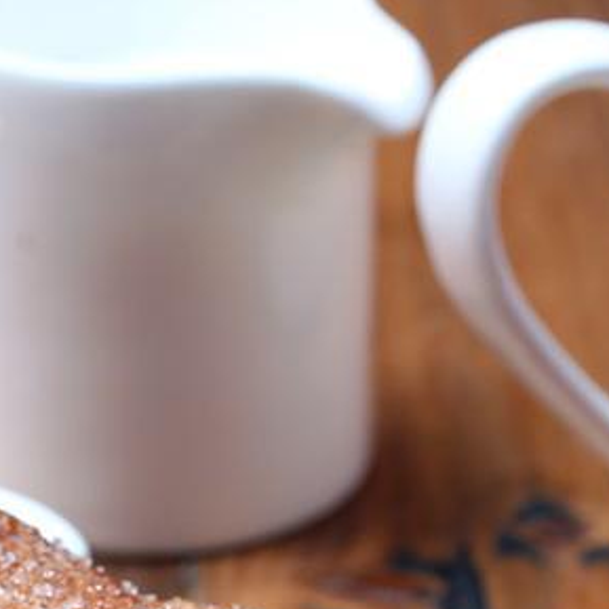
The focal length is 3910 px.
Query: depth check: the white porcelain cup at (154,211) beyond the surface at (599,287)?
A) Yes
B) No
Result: B
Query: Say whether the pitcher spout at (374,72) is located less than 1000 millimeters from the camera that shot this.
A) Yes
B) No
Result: A
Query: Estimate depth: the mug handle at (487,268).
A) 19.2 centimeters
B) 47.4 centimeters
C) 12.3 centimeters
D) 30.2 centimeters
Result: B
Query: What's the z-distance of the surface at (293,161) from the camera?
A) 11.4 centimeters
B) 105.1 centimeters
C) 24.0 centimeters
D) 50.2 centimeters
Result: D
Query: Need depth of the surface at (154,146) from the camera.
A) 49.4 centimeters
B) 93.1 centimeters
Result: A
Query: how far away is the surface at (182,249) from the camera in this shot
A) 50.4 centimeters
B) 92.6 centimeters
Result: A
